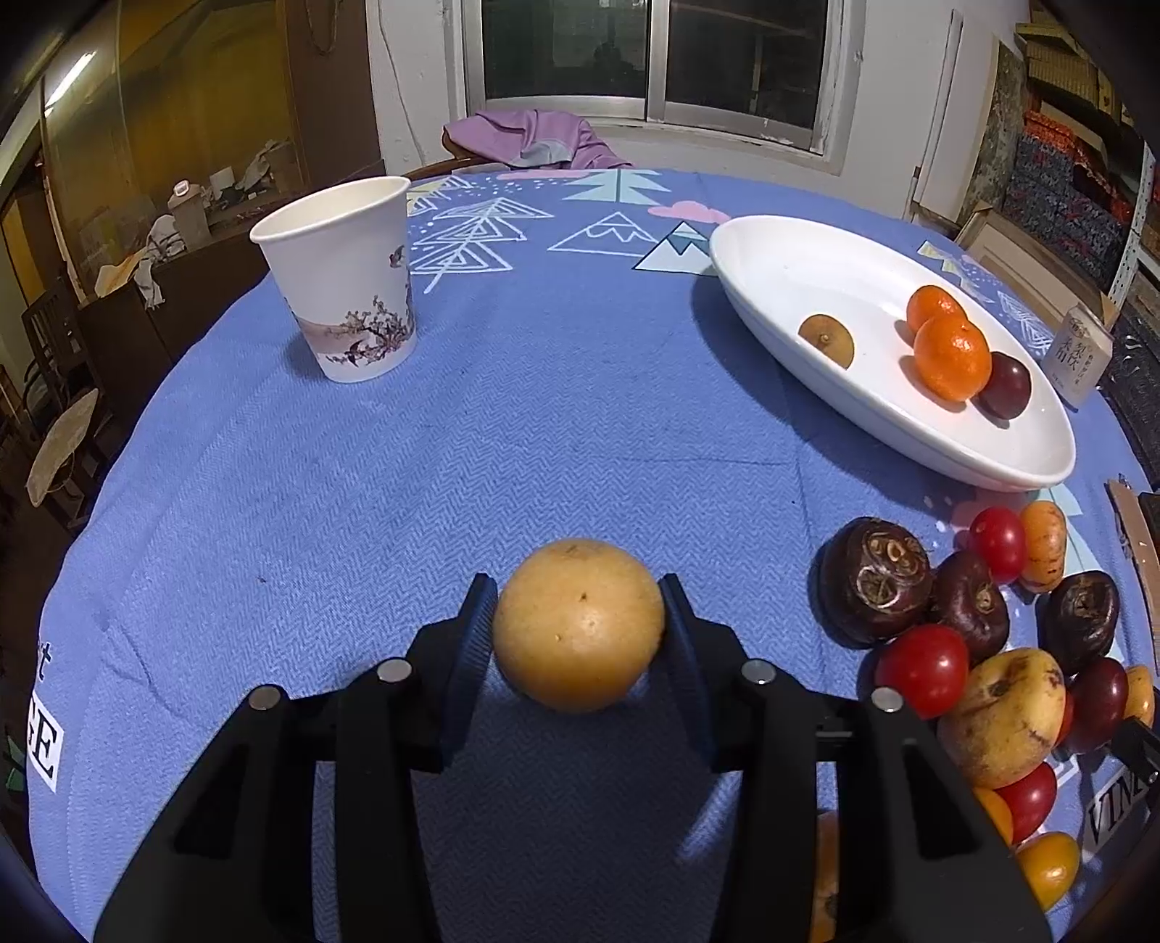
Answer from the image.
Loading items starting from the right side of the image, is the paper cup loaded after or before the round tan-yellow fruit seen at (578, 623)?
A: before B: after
B
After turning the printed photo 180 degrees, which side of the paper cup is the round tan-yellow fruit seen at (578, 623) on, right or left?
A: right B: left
B
